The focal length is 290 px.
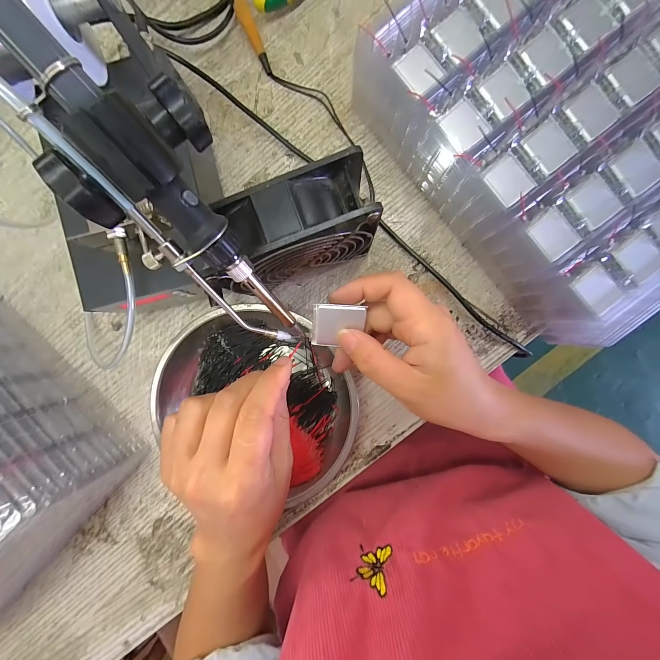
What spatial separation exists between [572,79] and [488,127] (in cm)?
6.8

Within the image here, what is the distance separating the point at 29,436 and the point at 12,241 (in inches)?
8.09

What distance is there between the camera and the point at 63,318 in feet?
1.010

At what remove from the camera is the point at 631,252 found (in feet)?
0.748

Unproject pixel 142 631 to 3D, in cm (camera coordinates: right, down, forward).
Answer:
(-20.1, 32.3, 31.5)

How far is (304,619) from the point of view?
0.205 metres

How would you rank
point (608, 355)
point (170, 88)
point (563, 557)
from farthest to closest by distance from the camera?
point (608, 355), point (563, 557), point (170, 88)

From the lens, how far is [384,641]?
18.1cm

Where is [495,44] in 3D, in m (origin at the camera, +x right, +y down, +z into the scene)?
(0.126, -0.218, 0.224)

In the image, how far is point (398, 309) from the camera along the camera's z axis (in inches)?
6.73

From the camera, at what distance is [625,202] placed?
22.4 centimetres

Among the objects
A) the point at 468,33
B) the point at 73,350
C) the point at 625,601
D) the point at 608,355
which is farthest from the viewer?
the point at 608,355

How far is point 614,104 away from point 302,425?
370 mm

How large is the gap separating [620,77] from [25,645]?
0.775 m

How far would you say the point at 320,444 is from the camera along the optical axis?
291mm

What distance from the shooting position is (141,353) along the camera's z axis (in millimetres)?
307

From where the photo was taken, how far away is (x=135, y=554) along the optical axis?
313 mm

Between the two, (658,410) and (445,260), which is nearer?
(445,260)

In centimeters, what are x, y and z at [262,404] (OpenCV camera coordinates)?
(-3.7, 4.1, 16.3)

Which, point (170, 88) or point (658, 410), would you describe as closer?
point (170, 88)

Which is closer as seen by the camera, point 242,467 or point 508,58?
point 242,467

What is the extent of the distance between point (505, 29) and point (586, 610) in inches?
15.27

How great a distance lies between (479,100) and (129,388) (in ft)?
1.356
